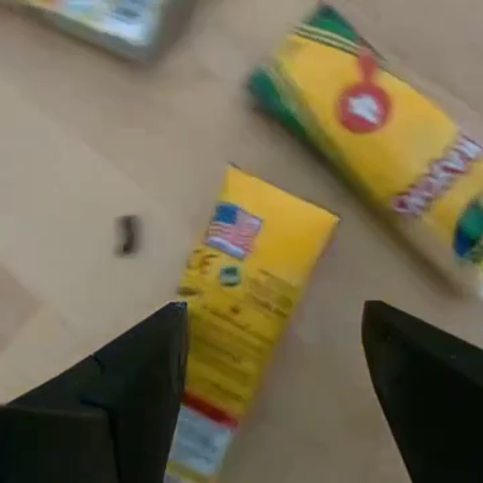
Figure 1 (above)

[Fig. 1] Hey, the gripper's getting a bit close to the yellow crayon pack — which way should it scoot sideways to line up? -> Right.
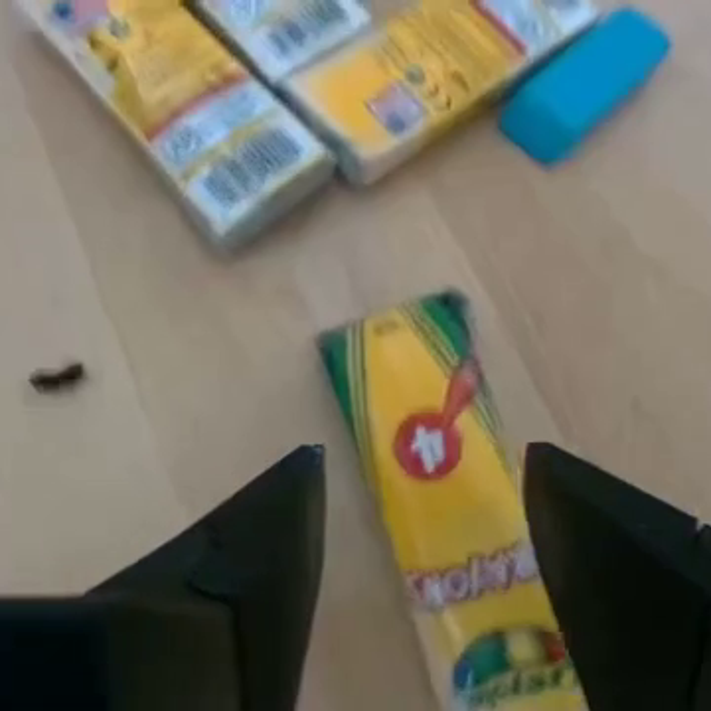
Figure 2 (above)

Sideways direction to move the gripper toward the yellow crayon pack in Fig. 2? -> Left.
